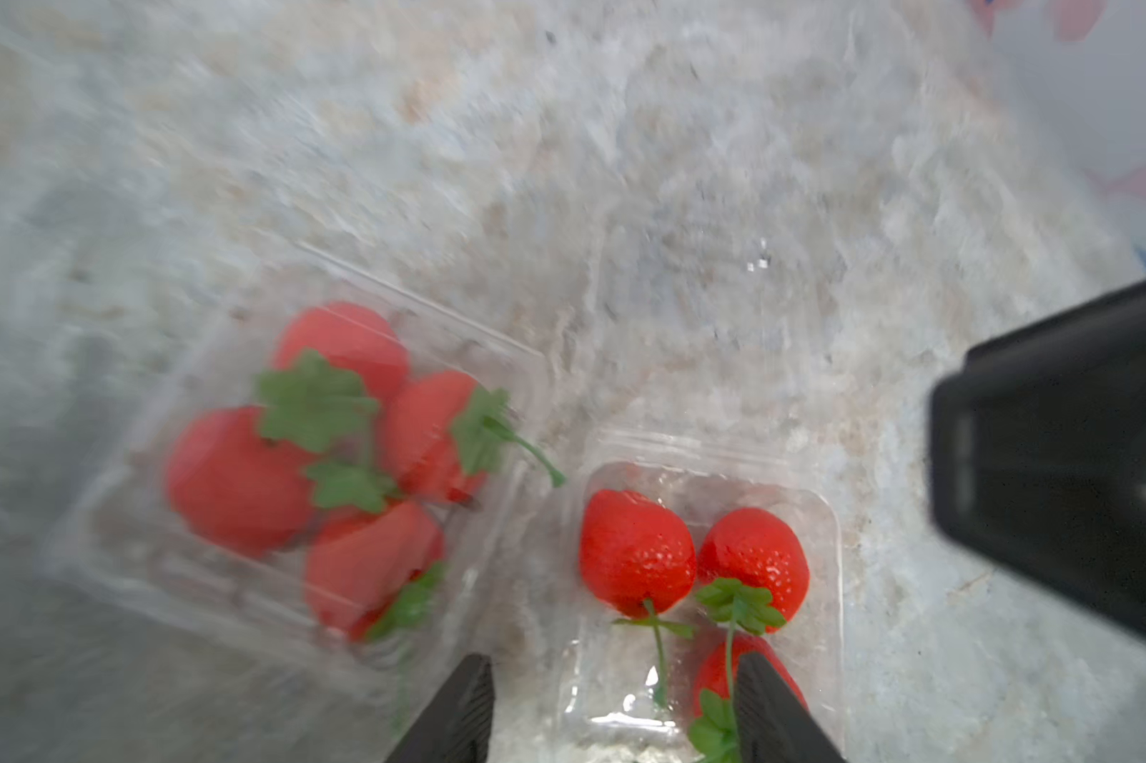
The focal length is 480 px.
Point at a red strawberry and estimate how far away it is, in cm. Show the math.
Pixel: (238, 487)
Endpoints: (183, 432), (298, 531)
Size in pixels = sqrt((298 - 183)**2 + (531 - 432)**2) = 152 px
Physical size ~ 4.1 cm
Distance from the camera = focal length * physical size / size in pixels = 480 * 4.1 / 152 = 12.9 cm
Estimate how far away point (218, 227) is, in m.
0.182
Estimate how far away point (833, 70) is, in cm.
28.8
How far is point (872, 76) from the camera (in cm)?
29.5
